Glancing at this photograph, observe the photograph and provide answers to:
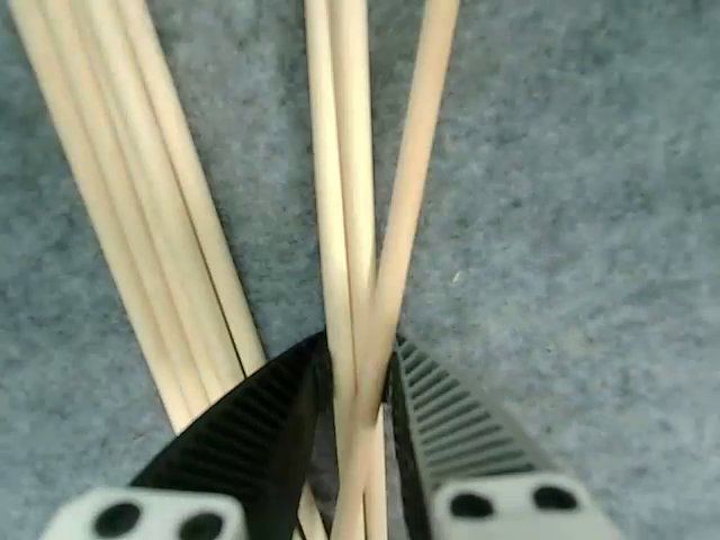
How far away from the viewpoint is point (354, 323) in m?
0.107

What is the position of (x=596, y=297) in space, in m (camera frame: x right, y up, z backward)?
(0.050, -0.006, -0.107)

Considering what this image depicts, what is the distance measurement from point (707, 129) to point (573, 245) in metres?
0.030

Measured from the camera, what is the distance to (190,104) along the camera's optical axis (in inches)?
3.47

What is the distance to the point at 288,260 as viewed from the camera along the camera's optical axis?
0.336ft

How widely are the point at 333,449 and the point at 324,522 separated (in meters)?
0.028

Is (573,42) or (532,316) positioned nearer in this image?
(573,42)

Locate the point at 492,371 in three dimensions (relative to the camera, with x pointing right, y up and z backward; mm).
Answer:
(30, -23, -116)

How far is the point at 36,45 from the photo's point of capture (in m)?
0.083

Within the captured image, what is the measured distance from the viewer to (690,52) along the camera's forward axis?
84mm

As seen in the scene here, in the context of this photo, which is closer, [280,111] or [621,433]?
[280,111]

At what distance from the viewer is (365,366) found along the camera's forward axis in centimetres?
11.2

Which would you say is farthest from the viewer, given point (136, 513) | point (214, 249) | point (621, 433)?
point (621, 433)

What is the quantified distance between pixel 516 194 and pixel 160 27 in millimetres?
68

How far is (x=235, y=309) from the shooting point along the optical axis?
0.346 ft

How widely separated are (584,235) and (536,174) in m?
0.017

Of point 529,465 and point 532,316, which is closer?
point 529,465

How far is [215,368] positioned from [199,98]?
0.185 ft

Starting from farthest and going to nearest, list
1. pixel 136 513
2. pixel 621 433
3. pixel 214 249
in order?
pixel 621 433
pixel 214 249
pixel 136 513

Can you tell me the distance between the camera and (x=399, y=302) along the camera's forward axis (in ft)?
0.343

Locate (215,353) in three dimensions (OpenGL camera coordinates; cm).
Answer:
(-3.1, -1.8, -11.0)

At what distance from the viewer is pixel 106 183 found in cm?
9.3
